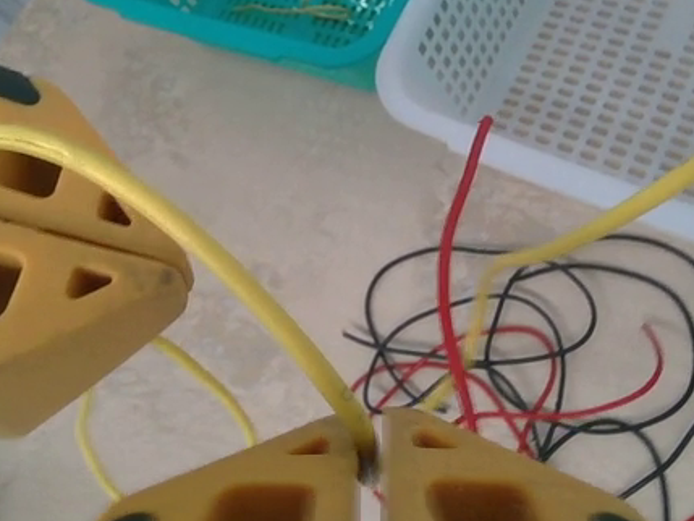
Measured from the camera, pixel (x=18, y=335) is 9 centimeters away.
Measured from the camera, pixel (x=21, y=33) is 62 centimeters away.
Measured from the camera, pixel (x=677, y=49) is 40 centimeters away.
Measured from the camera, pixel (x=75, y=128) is 11 centimeters away.
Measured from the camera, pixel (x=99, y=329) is 10 centimeters away.
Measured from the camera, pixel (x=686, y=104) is 39 centimeters away.
